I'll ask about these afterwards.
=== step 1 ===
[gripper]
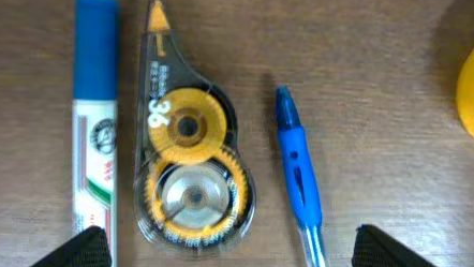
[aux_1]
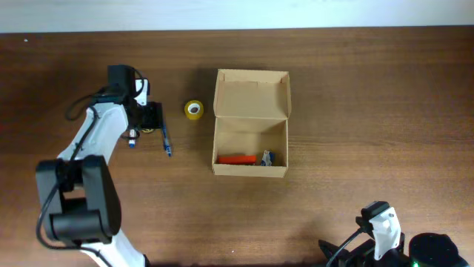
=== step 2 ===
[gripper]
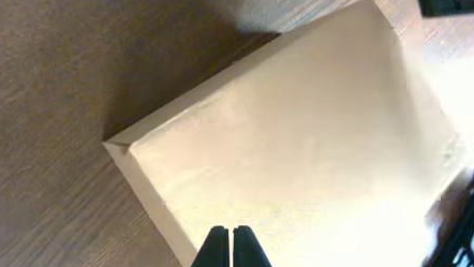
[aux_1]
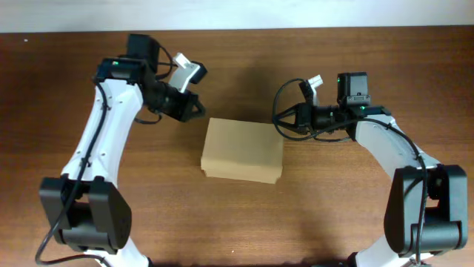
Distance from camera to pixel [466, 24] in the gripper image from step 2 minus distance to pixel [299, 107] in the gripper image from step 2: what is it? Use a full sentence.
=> How much farther pixel [466, 24] in the gripper image from step 2 is than pixel [299, 107] in the gripper image from step 2 from the camera: 27.4 cm.
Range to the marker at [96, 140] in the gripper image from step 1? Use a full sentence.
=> The z-distance from the camera to the marker at [96, 140] in the gripper image from step 1 is 13.0 cm.
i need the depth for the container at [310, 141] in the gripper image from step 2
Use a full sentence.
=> The camera is separated from the container at [310, 141] in the gripper image from step 2 by 20.4 cm.
